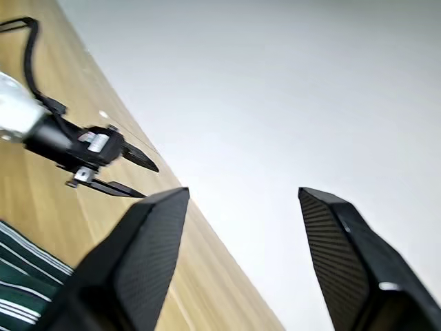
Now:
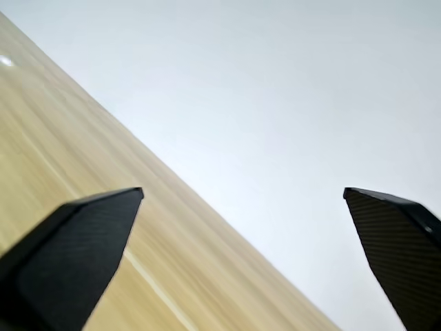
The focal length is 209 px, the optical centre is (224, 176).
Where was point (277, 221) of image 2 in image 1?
[287, 290]
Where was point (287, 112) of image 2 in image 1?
hidden
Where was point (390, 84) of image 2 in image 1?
[399, 189]
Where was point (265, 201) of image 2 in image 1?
[279, 267]
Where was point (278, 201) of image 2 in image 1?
[290, 270]
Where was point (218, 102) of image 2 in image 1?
[252, 175]
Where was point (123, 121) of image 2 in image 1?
[177, 175]
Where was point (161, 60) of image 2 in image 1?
[216, 138]
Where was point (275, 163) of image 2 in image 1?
[293, 235]
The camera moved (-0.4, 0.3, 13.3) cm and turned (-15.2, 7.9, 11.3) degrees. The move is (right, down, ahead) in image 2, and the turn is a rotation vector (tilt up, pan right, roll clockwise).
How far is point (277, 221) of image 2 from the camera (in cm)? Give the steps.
Match in image 1: (287, 290)
Lens distortion: small
With the camera's turn undone = (287, 290) rotated by (15.2, -7.9, -11.3) degrees = (266, 214)
Shift in x = 266 - 277 = -11 px
Pixels from centre = 266 - 224 = 42 px
Depth = (focal length * move right - pixels from centre * move ahead) / shift = (209 * (-0.4) - 42 * 13.3) / (-11) = (-83.6 - 558.6) / (-11) = -642.2 / (-11) = 58.4 cm
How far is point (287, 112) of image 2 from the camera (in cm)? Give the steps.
Match in image 1: hidden, so can't triangulate
Depth by eye: about 55.8 cm
